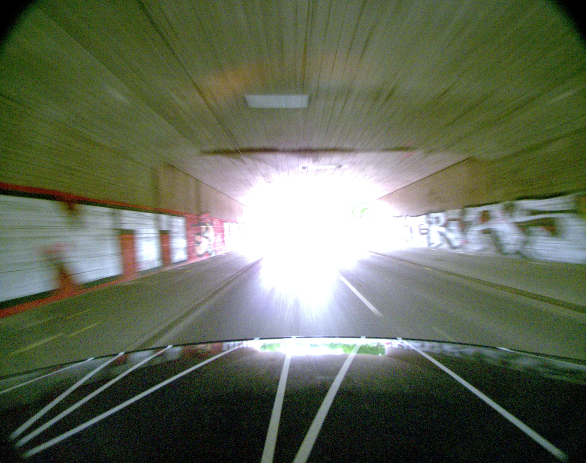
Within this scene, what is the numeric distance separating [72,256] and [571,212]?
14.1 meters

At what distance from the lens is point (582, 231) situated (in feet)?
19.9

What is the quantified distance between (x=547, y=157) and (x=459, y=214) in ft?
13.5

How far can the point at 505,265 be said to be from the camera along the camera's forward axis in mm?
7526

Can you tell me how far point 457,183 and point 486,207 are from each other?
2167 mm

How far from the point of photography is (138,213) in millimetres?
7294

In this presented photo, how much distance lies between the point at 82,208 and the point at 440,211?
51.3ft

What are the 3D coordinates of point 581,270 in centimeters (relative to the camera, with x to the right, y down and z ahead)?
(857, 109, 614)

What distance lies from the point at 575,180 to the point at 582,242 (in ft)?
6.06

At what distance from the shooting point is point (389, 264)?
977 centimetres

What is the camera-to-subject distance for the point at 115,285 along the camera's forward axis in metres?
6.28

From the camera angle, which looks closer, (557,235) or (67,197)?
(67,197)

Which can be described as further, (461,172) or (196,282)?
(461,172)

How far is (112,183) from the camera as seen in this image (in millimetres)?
6312

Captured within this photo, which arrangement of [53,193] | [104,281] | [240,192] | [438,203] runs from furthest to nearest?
[240,192] > [438,203] > [104,281] > [53,193]

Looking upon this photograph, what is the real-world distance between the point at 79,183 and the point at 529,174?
14186 millimetres

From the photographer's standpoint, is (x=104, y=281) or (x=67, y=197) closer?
(x=67, y=197)

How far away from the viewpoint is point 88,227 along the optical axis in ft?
18.1

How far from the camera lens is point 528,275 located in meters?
6.13

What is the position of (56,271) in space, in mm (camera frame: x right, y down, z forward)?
(-5488, 877, 4754)

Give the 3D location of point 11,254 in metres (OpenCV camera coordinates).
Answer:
(-5.51, 0.41, 4.01)

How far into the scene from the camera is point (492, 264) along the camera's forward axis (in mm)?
7930

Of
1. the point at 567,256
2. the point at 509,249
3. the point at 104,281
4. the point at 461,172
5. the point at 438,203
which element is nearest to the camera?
the point at 104,281
